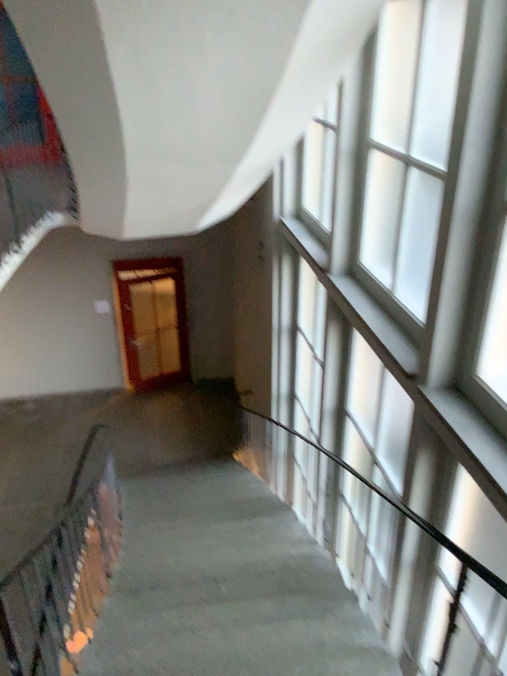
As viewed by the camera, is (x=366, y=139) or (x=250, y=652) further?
(x=366, y=139)

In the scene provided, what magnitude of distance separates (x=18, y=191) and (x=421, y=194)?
124 inches

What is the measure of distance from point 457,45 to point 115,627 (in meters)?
3.67

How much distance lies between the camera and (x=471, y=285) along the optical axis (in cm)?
268

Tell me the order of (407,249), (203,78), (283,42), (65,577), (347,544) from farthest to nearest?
(347,544), (407,249), (65,577), (203,78), (283,42)

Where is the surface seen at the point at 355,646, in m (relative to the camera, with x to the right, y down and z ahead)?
(0.54, 1.65, 3.13)

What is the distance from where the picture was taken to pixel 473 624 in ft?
9.95

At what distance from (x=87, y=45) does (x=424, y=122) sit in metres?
1.81

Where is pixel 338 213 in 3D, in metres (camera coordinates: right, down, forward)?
(0.62, -0.91, 4.26)

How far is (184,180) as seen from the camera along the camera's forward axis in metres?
4.08

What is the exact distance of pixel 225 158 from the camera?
12.1 ft

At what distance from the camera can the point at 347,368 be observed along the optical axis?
4831 millimetres

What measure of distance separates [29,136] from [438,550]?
3.85 metres

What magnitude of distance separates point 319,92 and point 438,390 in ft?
5.42

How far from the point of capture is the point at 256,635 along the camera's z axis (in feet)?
10.9

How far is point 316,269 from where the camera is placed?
15.8 ft

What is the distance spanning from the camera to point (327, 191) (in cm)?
428

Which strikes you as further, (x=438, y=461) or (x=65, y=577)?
(x=438, y=461)

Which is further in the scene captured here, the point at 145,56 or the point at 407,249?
the point at 407,249

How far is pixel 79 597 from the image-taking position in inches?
115

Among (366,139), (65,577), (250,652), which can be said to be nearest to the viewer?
(65,577)

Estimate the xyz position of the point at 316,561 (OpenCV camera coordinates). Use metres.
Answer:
(0.48, 1.70, 4.47)

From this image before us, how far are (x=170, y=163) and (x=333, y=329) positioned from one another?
6.29ft
